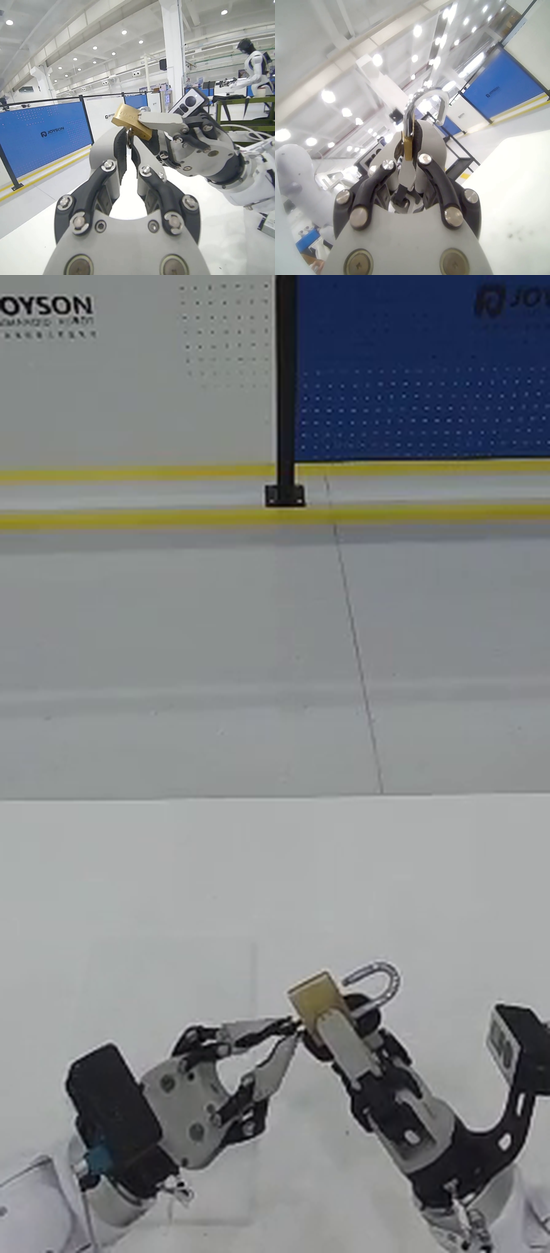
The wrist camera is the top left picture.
Is the small silver key @ (130, 134) nearer to the camera than point (81, 77), or the other way round?
the small silver key @ (130, 134)
How far off is point (89, 124) from whoever took this picture?
2603 millimeters
I'd like the distance from the camera to point (246, 185).
173 millimeters
Depth to the brass padlock @ (127, 118), please.
130 millimeters
Where along the depth axis is point (11, 208), counting from the camera?
1177 millimeters
Give me the depth of point (198, 141).
135 millimeters
Compute the depth of point (81, 85) in camera coordinates.
7137 millimeters
how far the brass padlock @ (127, 118) from the small silver key @ (130, 134)
16 millimeters
